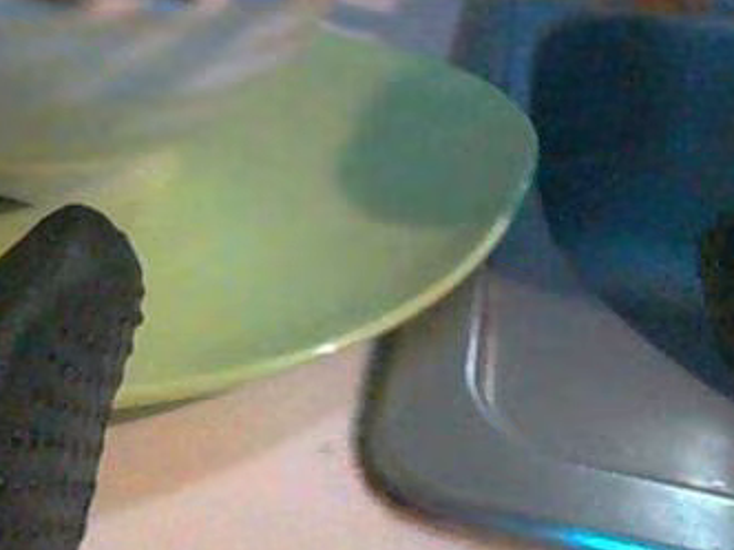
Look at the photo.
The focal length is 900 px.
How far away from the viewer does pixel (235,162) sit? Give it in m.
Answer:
0.250
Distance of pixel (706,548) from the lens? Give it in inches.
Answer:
6.5
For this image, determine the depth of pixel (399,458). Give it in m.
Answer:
0.175
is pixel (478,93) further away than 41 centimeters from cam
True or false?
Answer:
False
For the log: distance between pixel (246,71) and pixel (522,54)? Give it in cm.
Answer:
22.6
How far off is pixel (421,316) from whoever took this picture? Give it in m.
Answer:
0.210
